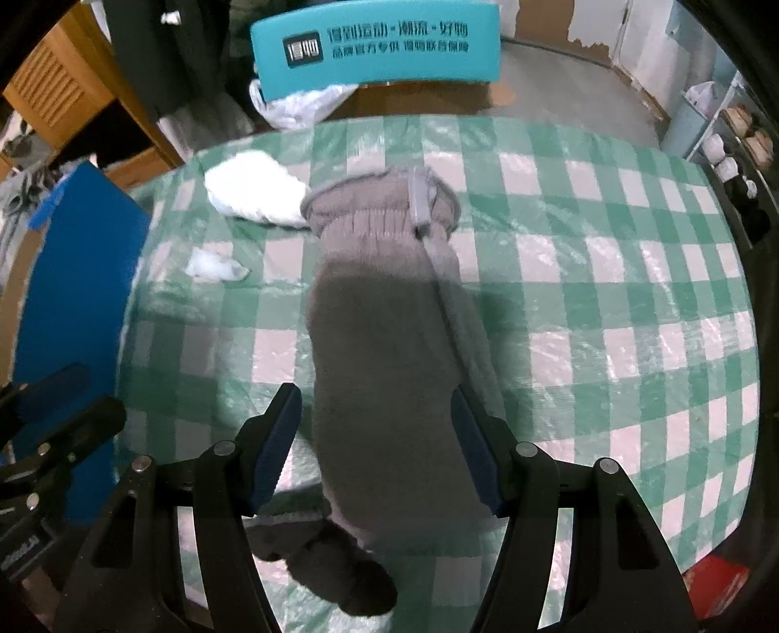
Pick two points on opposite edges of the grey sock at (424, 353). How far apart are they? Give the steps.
Physical size ≈ 9.0 cm
Edge pixels: (315, 378), (488, 340)
Apparent size = √((488 − 315)² + (378 − 340)²) = 177 px
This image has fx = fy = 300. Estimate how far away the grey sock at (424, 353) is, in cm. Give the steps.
Distance = focal length × physical size / apparent size = 300 × 9.0 / 177 = 15.3 cm
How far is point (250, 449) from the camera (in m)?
0.074
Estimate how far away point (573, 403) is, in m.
0.155
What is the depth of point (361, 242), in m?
0.146
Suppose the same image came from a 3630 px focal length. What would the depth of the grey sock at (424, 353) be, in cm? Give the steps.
Distance = focal length × physical size / apparent size = 3630 × 9.0 / 177 = 184.6 cm
